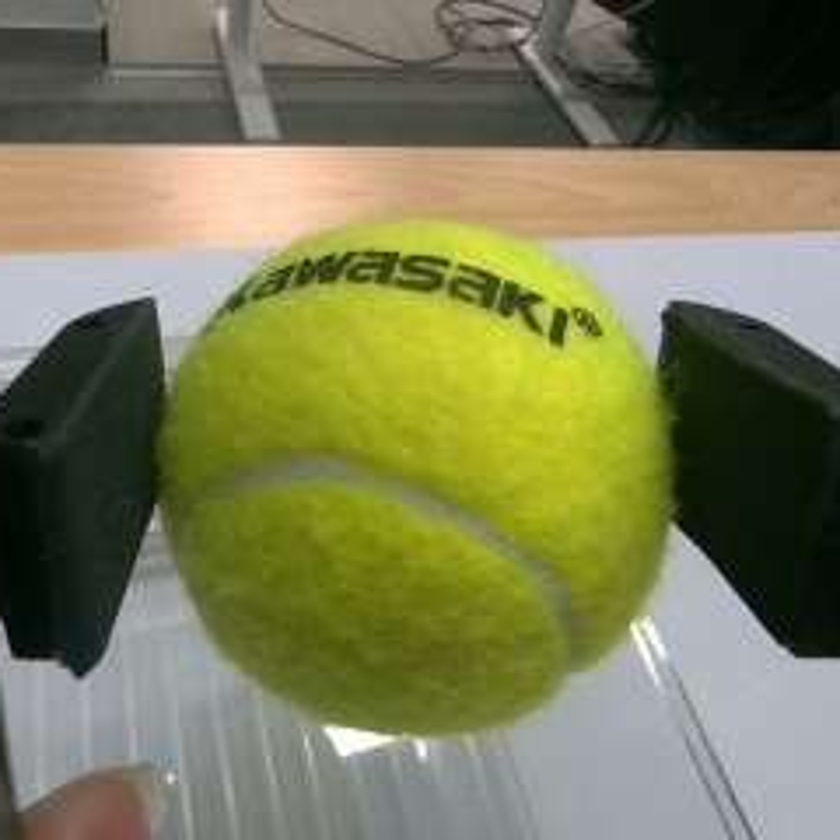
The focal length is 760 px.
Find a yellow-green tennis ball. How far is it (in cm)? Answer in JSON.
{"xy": [414, 439], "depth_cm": 6.6}
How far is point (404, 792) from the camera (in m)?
0.19
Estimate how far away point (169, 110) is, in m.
1.56
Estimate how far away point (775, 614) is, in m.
0.08
